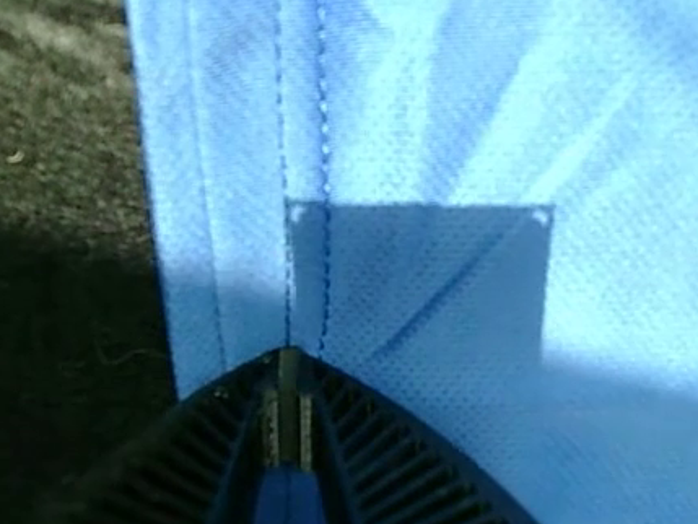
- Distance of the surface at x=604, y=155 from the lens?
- Looks like 12.3 cm.
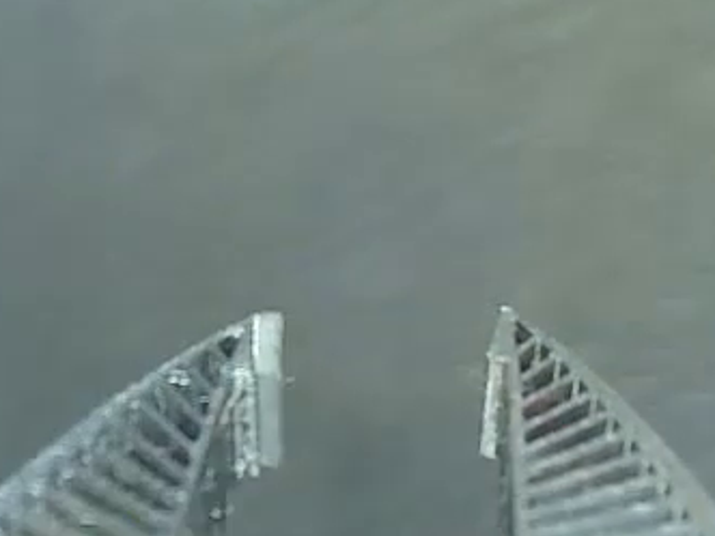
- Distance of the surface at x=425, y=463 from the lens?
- Looks like 22.4 cm.
